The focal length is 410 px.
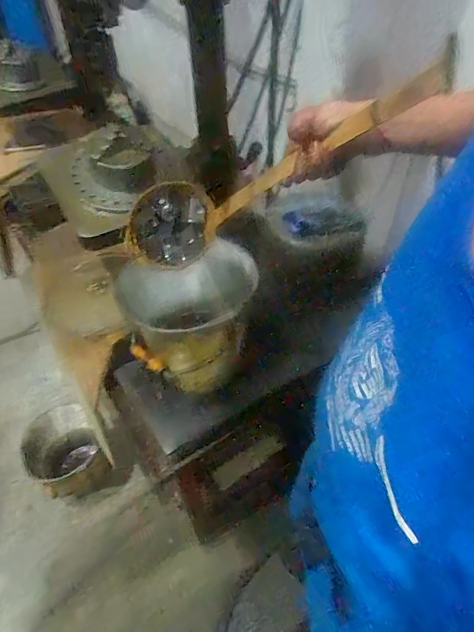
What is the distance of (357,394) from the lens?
1.083 feet

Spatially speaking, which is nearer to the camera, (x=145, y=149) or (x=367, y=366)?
(x=367, y=366)

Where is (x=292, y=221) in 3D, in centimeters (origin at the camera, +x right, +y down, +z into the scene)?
(11.0, -18.8, 82.4)

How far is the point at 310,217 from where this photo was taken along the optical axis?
2.716 feet

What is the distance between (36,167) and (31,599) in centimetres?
123.0

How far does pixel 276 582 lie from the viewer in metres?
1.184

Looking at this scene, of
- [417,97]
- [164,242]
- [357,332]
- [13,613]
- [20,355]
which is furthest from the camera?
[20,355]

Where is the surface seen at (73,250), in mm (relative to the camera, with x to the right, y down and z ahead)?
(-393, -159, 999)

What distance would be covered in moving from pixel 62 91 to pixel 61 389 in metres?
1.015

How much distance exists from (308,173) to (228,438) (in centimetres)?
53.0

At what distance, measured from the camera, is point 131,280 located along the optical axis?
2.602ft

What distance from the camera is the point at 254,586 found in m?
1.187

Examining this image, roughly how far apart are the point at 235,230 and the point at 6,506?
1.075 m

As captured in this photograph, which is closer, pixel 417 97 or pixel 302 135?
pixel 417 97

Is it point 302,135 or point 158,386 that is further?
point 158,386

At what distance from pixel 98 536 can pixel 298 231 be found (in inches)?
43.27

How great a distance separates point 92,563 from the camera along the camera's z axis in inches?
47.59

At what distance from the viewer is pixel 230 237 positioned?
0.805m

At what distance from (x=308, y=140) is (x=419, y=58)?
0.907 meters

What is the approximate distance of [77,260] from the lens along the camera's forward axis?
3.227 feet

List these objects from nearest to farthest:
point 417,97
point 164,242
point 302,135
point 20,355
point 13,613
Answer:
point 417,97
point 302,135
point 164,242
point 13,613
point 20,355

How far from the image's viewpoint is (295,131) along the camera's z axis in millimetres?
465

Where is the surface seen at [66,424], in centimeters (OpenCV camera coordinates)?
(-54.7, 35.0, 133.0)
